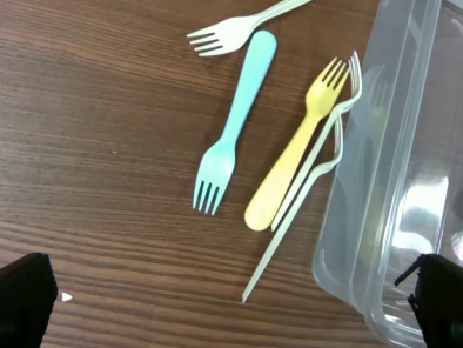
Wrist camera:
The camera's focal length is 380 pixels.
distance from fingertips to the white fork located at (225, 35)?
248mm

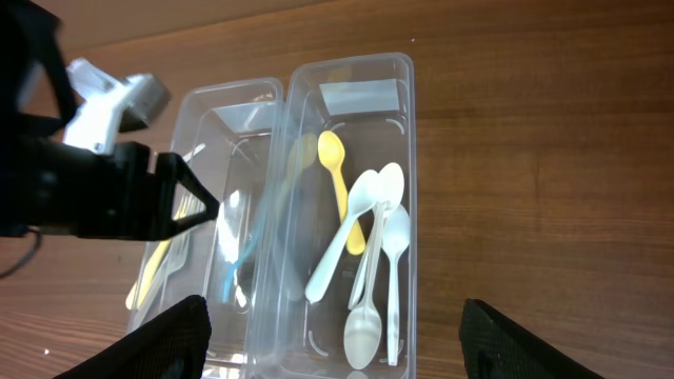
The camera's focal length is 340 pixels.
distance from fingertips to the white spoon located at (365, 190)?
294mm

